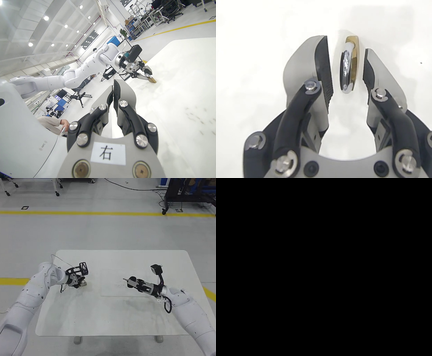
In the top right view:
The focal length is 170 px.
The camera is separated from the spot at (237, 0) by 17.1 cm.
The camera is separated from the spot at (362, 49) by 15.6 cm.
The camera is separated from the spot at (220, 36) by 19.0 cm.
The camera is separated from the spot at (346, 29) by 15.3 cm.
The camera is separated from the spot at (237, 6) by 17.3 cm.
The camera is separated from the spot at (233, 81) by 20.5 cm.
